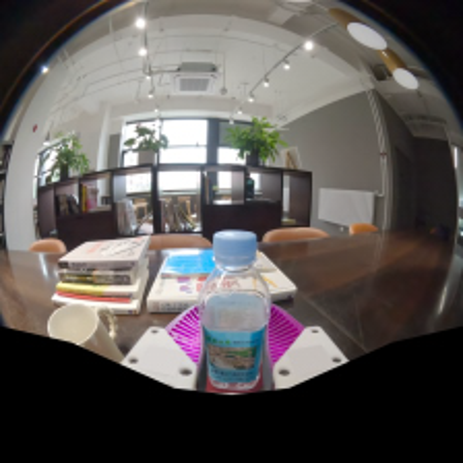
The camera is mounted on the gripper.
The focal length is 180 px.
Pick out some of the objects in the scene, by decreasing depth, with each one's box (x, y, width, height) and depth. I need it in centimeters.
- white radiator: [318, 188, 58, 37], 310.4 cm
- green potted plant: [225, 118, 62, 47], 152.0 cm
- dark wooden bookshelf: [37, 163, 275, 87], 143.6 cm
- green potted plant: [124, 124, 43, 39], 141.6 cm
- orange chair: [349, 223, 29, 13], 94.8 cm
- orange chair: [263, 227, 66, 15], 82.1 cm
- orange chair: [149, 234, 64, 16], 70.4 cm
- book: [159, 248, 118, 31], 43.6 cm
- book: [58, 236, 93, 35], 33.5 cm
- book: [147, 252, 151, 60], 30.2 cm
- book: [58, 258, 91, 27], 29.7 cm
- book: [52, 273, 97, 41], 26.7 cm
- book: [56, 267, 93, 31], 25.4 cm

